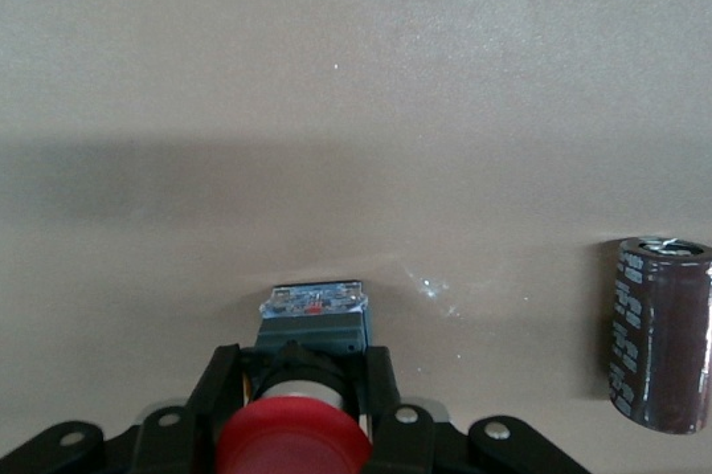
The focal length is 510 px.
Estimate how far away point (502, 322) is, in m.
0.191
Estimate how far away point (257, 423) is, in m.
0.113
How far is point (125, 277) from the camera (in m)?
0.187
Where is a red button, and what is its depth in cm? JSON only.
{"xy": [293, 444], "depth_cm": 11.1}
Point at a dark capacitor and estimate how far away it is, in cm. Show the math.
Location: (662, 336)
Opposite edges: (654, 429), (670, 238)
Apparent size = sqrt((670 - 654)^2 + (429 - 238)^2) = 192 px
True size: about 6.5 cm
Distance from the camera = focal length * true size / apparent size = 510 * 6.5 / 192 = 17.3 cm
